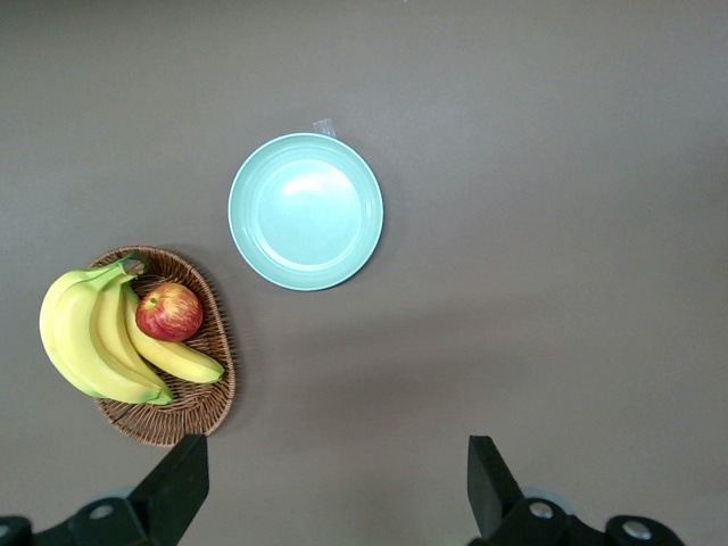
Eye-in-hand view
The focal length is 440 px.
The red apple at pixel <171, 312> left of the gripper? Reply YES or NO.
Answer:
YES
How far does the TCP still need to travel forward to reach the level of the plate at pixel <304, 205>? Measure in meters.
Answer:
0.423
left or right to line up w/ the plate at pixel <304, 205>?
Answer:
left
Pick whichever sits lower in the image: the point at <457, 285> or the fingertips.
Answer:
the fingertips
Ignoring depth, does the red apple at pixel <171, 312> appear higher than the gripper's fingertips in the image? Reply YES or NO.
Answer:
YES
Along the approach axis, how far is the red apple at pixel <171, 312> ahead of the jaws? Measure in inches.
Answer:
14.6
